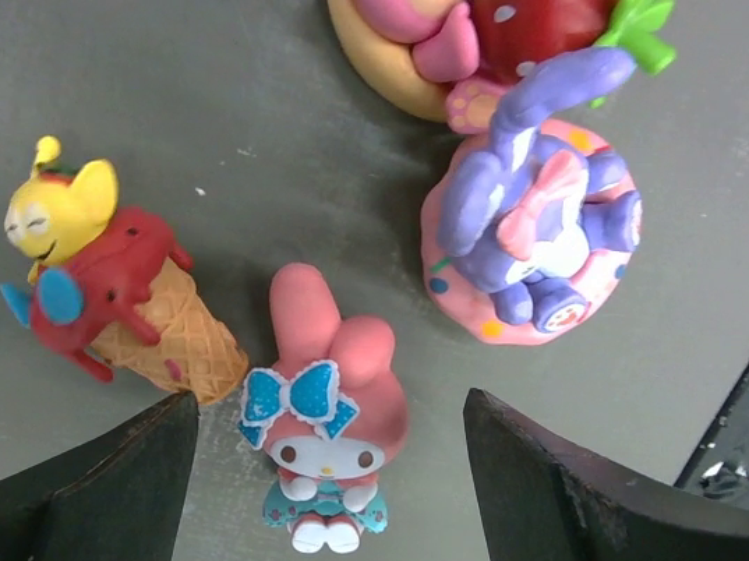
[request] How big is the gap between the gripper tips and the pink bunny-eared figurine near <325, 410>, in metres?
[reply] About 0.021 metres.
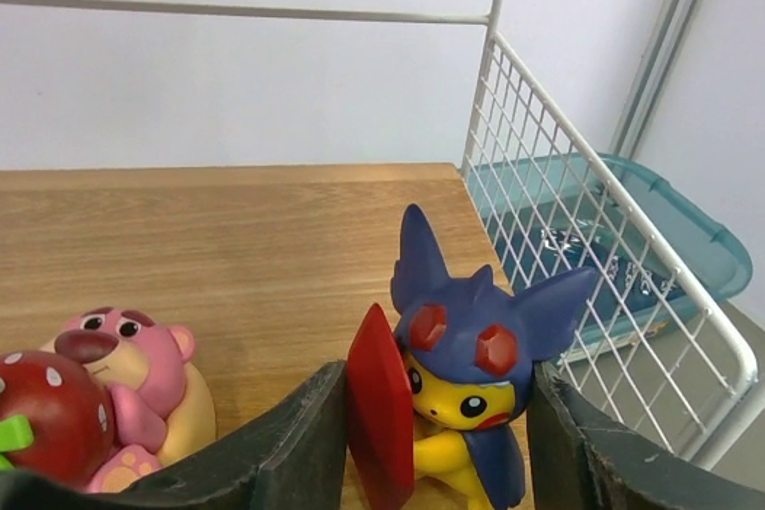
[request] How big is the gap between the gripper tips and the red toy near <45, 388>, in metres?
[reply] About 0.086 metres.
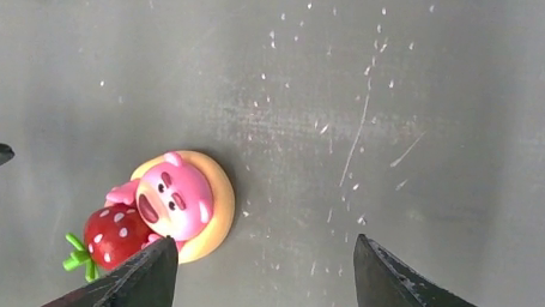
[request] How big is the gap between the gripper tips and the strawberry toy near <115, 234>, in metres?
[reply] About 0.082 metres.
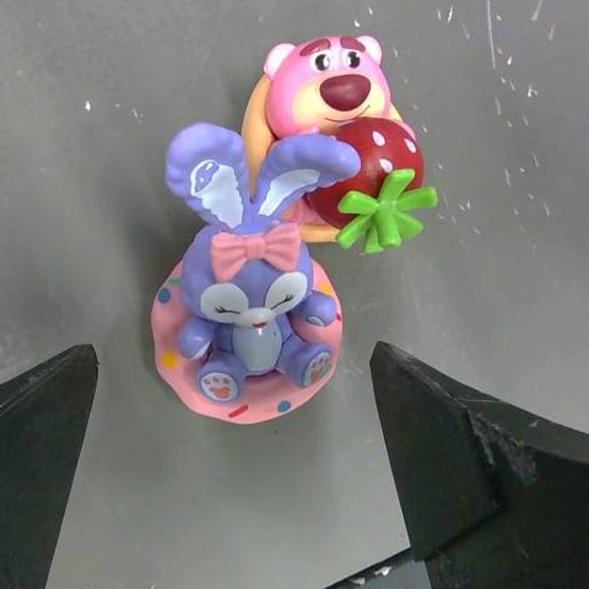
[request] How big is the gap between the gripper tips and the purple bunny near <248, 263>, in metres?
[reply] About 0.043 metres.
